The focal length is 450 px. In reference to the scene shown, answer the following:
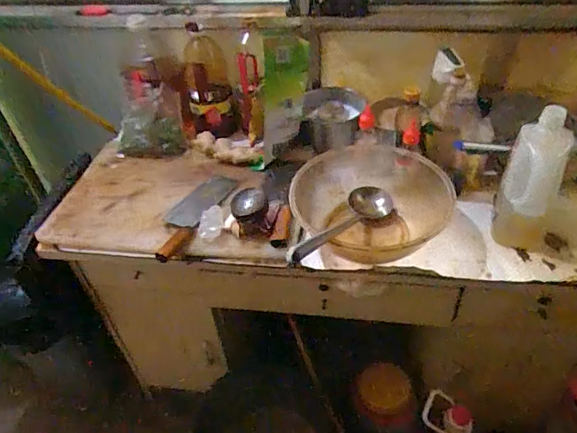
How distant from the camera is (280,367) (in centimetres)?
126.8

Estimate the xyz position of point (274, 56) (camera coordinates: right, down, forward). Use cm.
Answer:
(-3.3, -37.2, 104.5)

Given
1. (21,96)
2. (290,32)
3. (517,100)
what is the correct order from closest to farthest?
(290,32) → (517,100) → (21,96)

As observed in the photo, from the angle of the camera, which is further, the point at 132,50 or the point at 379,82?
the point at 379,82

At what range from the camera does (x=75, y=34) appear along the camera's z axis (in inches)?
44.18

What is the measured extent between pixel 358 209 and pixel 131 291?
1.885 ft

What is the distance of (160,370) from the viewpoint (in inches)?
51.81

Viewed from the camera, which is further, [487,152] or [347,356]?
[347,356]

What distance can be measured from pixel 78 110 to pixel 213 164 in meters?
0.476

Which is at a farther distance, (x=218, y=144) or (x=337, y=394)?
(x=337, y=394)

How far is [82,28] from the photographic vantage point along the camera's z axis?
3.675ft

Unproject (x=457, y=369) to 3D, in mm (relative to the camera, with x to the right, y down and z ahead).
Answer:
(408, 371, 1084)

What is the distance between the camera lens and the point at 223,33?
3.463 feet

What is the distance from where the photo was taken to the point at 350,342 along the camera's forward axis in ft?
3.867

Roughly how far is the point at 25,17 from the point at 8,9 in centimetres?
4.9

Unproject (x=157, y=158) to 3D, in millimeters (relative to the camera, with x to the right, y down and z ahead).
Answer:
(-326, -144, 1118)

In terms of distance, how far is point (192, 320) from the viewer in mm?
1107

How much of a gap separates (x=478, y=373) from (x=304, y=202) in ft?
1.976

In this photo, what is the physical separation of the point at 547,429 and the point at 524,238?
0.647m

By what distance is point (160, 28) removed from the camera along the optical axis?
3.699 feet

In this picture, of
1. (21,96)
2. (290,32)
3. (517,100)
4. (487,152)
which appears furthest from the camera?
(21,96)

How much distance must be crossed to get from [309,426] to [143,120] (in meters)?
0.941

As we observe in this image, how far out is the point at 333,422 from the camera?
1.237 metres
